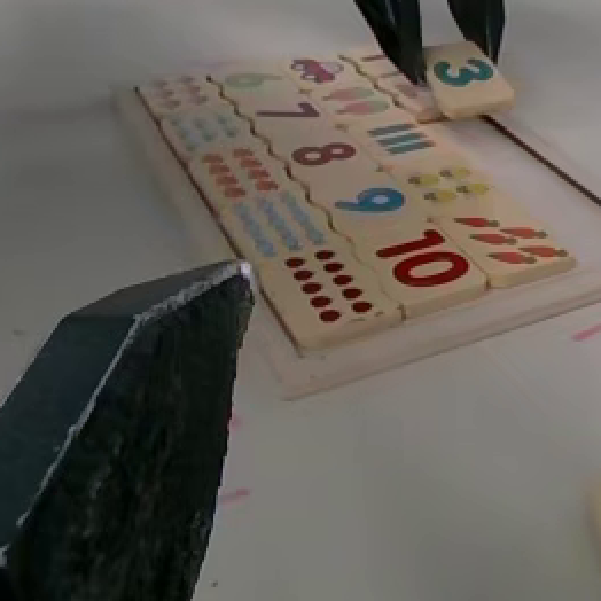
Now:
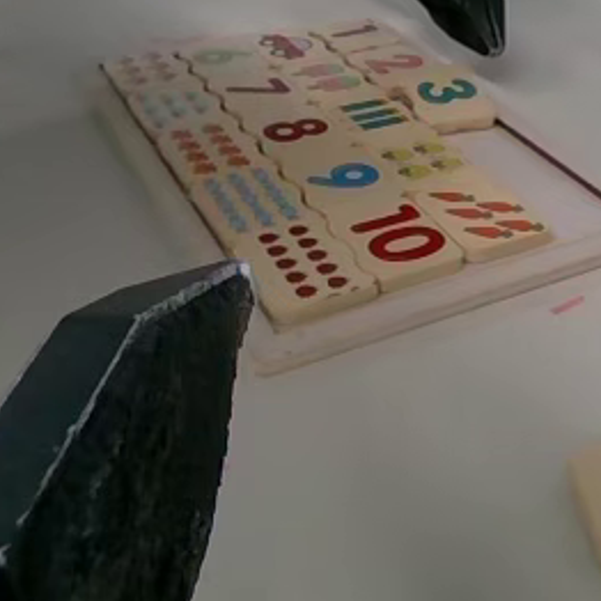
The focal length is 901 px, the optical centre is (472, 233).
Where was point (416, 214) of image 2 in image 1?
[441, 239]
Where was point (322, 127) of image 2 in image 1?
[350, 151]
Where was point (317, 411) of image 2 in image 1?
[339, 436]
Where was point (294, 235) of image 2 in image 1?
[321, 259]
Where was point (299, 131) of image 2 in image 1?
[327, 156]
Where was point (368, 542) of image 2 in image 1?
[386, 568]
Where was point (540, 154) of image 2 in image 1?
[565, 180]
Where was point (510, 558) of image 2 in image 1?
[526, 587]
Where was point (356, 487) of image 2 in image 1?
[376, 512]
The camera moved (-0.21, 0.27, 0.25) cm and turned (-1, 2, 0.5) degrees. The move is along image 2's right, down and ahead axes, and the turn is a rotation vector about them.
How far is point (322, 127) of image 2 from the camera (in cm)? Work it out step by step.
Match in image 1: (350, 151)
Lens distortion: small
Without the rotation = (350, 151) rotated by (1, -2, -0.5) degrees = (317, 136)
Parallax in y = 136 - 127 = 9 px, too small to triangulate
Depth by eye ~ 30.2 cm
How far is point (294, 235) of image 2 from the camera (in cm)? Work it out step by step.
Match in image 1: (321, 259)
Lens distortion: small
Without the rotation = (321, 259) rotated by (1, -2, -0.5) degrees = (289, 245)
Parallax in y = 245 - 235 = 10 px
Pixels from centre = 245 - 233 = 12 px
Depth = (focal length * move down - pixels from centre * move ahead) / parallax = (901 * 0.27 - 12 * 0.25) / 10 = (243.27 - 3) / 10 = 240.27 / 10 = 24.0 cm
